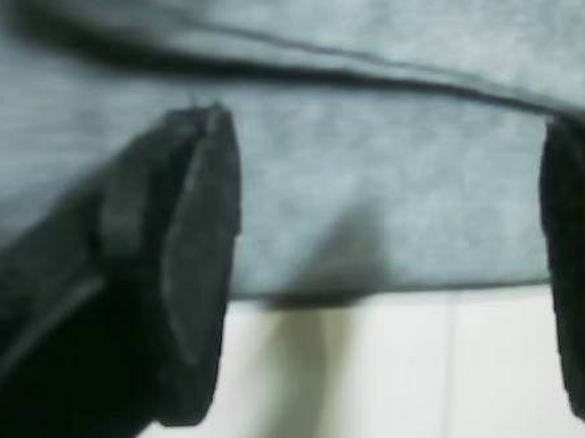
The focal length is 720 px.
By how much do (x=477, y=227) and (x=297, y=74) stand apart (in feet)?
0.219

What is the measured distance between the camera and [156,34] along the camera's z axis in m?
0.130

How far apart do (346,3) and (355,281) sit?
0.208 feet

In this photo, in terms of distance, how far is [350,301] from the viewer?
0.170m

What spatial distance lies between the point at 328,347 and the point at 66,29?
8.7 centimetres

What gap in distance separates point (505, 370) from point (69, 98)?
140mm

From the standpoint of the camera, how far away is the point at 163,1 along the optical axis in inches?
4.98

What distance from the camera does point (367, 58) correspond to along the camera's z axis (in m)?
0.155

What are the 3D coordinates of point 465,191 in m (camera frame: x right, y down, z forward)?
(0.045, -0.007, 0.182)

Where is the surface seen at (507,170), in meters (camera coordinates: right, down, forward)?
(0.059, -0.013, 0.190)

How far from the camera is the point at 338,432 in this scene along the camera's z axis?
17.2 cm

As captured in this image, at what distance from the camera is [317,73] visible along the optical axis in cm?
15.5

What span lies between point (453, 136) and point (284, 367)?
0.070 meters

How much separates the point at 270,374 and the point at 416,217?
52mm

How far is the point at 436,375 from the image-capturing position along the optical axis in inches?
7.42

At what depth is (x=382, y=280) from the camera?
173 millimetres

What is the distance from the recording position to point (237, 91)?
147 millimetres

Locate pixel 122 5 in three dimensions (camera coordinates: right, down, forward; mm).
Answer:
(-28, -36, 125)
